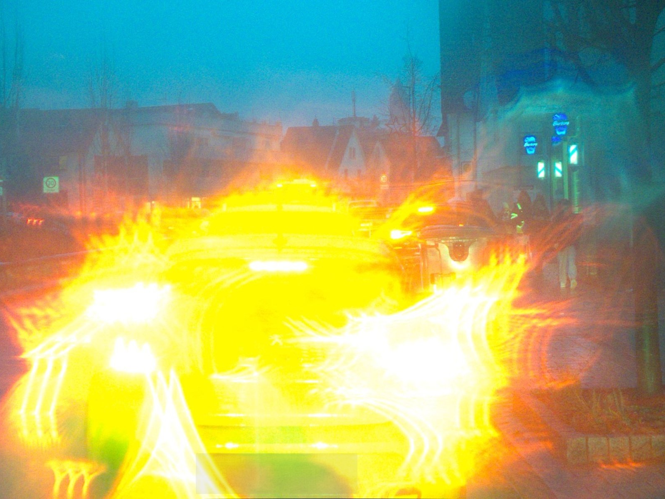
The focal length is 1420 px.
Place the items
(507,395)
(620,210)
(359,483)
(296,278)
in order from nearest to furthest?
(359,483) → (296,278) → (507,395) → (620,210)

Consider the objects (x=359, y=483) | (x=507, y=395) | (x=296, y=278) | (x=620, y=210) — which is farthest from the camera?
(x=620, y=210)

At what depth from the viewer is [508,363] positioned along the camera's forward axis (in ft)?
47.6

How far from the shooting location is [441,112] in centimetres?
3719

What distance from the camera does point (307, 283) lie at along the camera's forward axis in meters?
6.39

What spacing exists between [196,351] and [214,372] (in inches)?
4.8

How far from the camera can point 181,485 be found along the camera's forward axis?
19.5ft

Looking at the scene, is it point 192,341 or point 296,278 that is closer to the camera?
point 192,341

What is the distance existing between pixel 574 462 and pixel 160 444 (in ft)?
11.3

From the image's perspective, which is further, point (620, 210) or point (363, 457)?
point (620, 210)

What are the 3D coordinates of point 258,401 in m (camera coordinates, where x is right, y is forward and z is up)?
(-0.31, 5.94, -0.63)

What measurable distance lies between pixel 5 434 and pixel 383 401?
4807 mm

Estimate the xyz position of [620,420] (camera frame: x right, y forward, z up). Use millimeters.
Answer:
(1820, 9013, -1070)

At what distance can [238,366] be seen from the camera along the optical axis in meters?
5.93

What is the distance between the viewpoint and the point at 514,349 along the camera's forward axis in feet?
53.6

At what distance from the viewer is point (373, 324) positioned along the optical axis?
6.05m

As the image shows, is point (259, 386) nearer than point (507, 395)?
Yes

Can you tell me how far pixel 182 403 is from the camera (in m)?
5.98

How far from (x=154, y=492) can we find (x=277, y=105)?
66.4 inches

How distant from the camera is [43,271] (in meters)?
28.6

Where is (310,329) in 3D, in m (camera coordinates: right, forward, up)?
(-0.09, 6.01, -0.33)

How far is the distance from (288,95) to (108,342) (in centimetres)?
139

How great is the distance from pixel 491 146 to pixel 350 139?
186 ft
